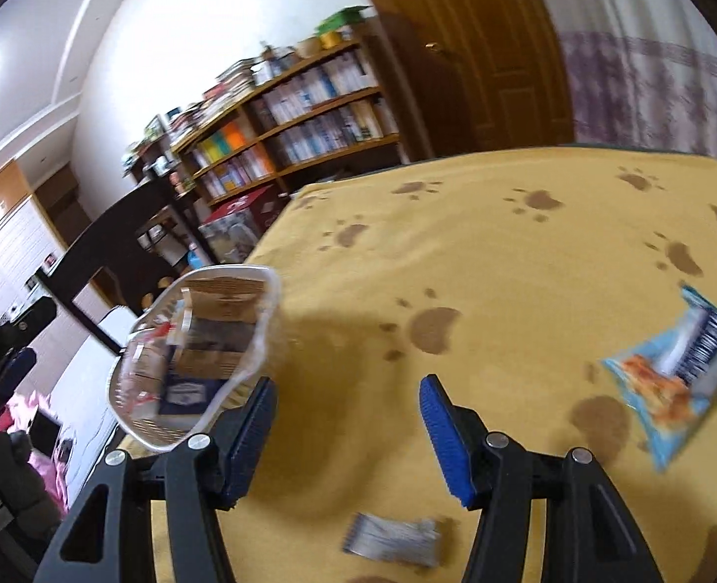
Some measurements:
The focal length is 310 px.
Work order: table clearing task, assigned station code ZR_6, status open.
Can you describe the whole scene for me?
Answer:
A table with a yellow cloth patterned with brown paw prints holds a white basket of packaged items, a small silver wrapper and a light blue packet. Two black gripper fingers with blue pads reach in from the bottom edge. Behind the table are a dark chair, a bookcase full of books, a wooden door and a curtain.
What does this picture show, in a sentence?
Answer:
It shows a gripper's view over a paw-print tablecloth with a few packaged items and a basket on it, in a room with a bookcase and a wooden door.
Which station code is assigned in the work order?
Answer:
The assigned station code is ZR_6.
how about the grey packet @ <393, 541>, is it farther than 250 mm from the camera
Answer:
no
